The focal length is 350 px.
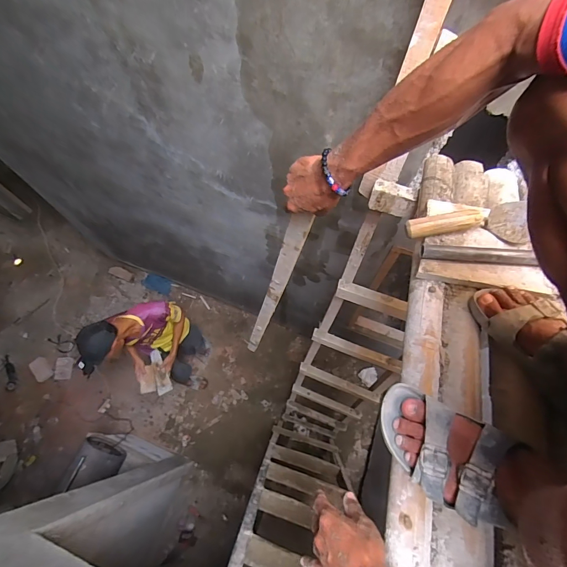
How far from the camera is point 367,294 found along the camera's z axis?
3.656 feet

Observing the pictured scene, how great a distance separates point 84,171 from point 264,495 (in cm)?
193.5

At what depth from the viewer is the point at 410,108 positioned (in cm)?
35.5

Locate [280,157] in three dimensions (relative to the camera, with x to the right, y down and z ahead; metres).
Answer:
(-0.010, -0.430, 1.175)

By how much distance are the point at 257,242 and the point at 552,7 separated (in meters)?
1.636

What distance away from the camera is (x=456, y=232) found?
617mm

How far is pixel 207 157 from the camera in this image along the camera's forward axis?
4.426 feet

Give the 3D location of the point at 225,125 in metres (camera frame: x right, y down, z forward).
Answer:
(-0.193, -0.523, 1.140)

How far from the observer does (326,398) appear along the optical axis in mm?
2178

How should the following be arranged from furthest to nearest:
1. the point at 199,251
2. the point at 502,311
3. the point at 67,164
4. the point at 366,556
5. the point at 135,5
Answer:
the point at 199,251, the point at 67,164, the point at 135,5, the point at 502,311, the point at 366,556

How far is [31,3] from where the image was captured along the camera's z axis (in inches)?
40.41

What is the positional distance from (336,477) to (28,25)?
2.649 m

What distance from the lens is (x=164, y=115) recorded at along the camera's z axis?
4.044 feet

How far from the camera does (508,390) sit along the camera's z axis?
20.14 inches

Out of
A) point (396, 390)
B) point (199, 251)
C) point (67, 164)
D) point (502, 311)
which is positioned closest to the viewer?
point (396, 390)

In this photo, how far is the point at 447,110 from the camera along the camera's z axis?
33.8 cm

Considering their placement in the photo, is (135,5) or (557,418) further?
(135,5)

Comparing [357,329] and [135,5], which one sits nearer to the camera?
[135,5]

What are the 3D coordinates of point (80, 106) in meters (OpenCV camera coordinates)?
(-0.820, -0.717, 1.397)

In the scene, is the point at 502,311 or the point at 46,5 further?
the point at 46,5

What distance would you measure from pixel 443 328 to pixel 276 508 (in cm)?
129.8

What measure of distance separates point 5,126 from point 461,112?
243.6 centimetres

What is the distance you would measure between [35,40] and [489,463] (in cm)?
167.1
